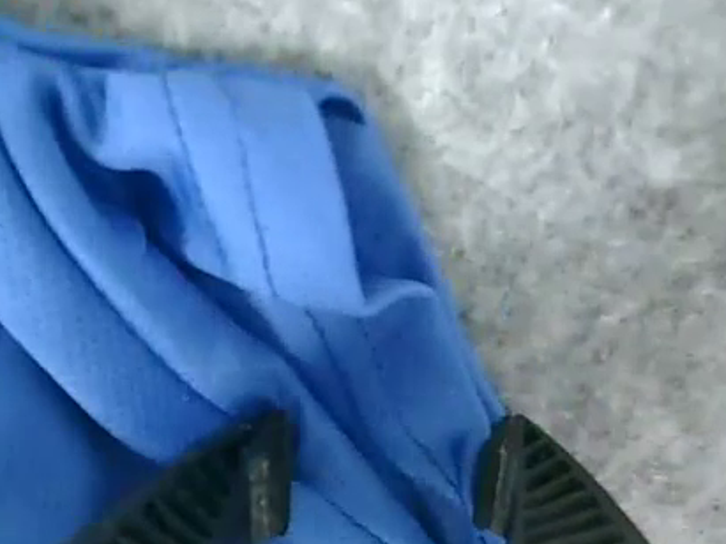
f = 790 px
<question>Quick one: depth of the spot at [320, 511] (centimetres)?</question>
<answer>approximately 11.9cm</answer>
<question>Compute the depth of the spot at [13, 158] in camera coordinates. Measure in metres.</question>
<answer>approximately 0.101m</answer>
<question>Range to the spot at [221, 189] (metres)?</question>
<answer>approximately 0.100m</answer>
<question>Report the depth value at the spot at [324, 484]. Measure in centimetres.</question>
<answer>approximately 11.9cm</answer>
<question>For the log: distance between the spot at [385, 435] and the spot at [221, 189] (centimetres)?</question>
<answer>approximately 4.4cm</answer>
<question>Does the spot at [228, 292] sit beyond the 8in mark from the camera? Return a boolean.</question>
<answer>false</answer>
